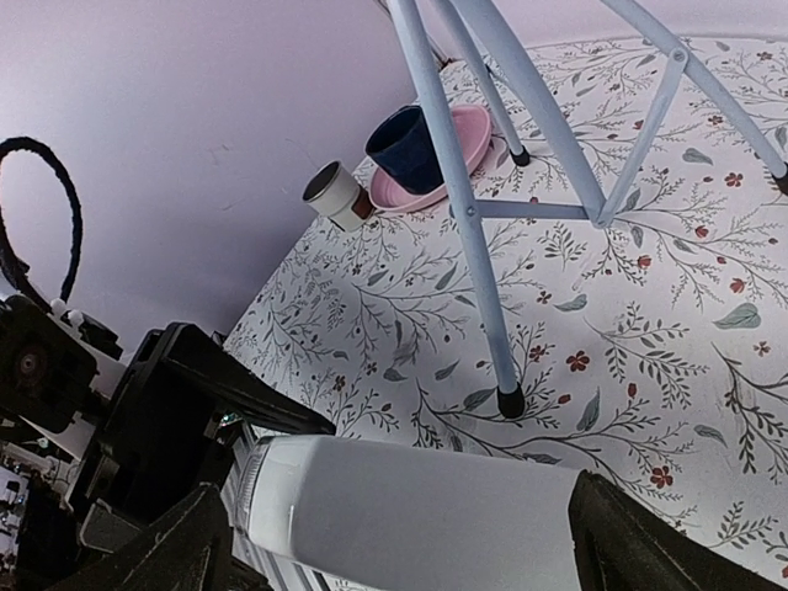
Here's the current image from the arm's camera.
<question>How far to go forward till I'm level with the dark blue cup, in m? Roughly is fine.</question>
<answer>0.43</answer>
